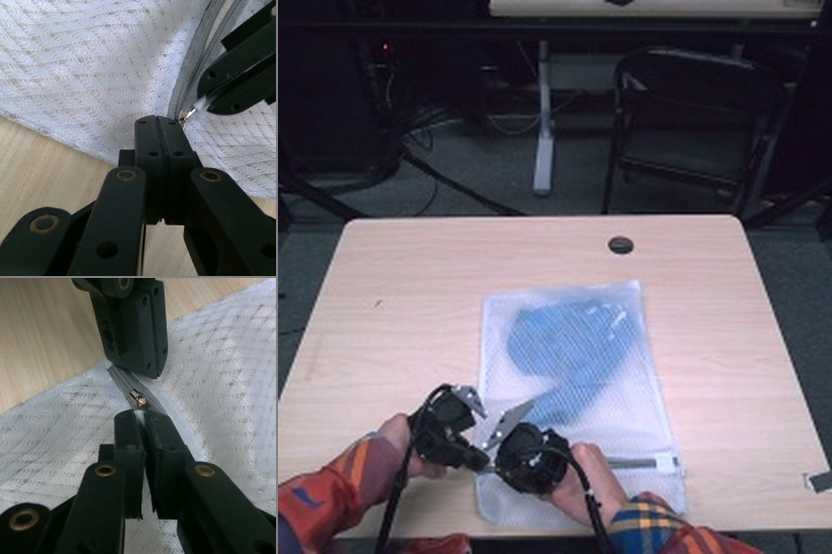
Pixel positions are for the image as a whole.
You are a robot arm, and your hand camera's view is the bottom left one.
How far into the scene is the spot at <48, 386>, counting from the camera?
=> 12.3 cm
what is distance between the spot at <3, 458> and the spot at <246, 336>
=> 13.2 cm
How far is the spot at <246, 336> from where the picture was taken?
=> 12.9 cm
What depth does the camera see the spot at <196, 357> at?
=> 12.6 cm
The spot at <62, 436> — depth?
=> 11.5 cm
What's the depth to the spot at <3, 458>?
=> 11.2 cm
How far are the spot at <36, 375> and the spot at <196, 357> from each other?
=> 8.1 cm
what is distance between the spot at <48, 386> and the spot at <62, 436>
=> 2.7 cm
